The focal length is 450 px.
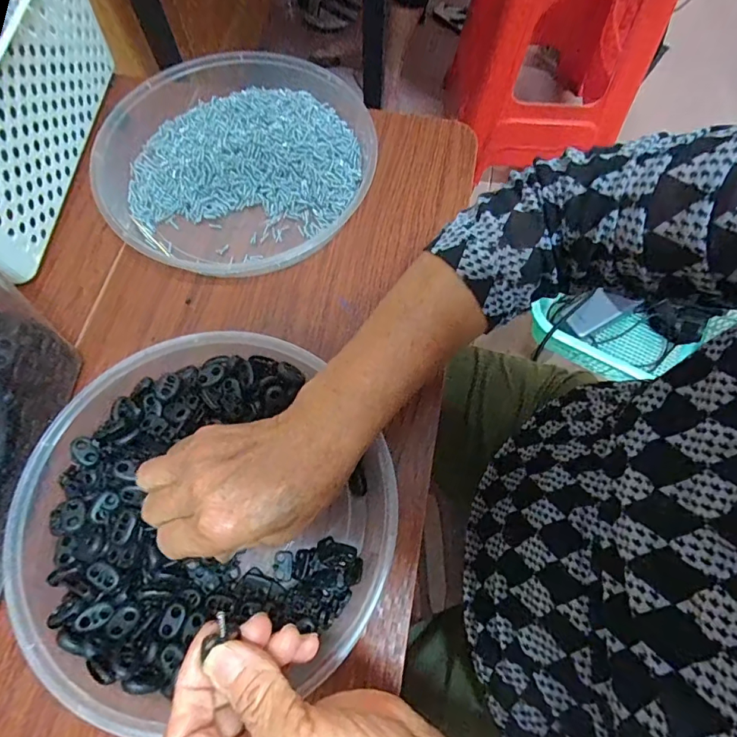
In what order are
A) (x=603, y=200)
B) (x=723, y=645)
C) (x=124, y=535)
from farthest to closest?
(x=124, y=535), (x=603, y=200), (x=723, y=645)

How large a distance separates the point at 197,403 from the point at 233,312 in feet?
0.309

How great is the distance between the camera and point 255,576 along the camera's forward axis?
0.289 metres

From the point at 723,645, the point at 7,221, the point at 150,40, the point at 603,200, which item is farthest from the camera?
the point at 150,40

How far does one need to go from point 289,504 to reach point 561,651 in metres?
0.194

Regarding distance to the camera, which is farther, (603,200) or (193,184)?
(193,184)

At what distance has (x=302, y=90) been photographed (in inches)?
17.52

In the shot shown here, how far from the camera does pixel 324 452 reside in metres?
0.238

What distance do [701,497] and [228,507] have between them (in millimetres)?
222

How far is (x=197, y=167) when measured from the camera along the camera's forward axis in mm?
399

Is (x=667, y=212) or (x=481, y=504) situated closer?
(x=667, y=212)

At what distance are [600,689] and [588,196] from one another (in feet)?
0.885

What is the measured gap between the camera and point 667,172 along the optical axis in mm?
215

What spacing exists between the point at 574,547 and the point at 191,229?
0.389 metres

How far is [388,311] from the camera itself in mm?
266

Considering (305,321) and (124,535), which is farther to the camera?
(305,321)

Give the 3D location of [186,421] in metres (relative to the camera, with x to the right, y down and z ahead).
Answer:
(-0.119, 0.034, 0.296)

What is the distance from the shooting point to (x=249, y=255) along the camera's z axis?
0.385 metres

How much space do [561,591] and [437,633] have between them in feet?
0.639

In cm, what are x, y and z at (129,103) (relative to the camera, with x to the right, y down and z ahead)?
(-22.5, -25.0, 42.6)

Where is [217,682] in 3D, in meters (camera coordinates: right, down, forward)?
(-0.066, 0.137, 0.196)

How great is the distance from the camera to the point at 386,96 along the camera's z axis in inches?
48.87

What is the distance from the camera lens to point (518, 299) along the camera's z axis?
0.272m
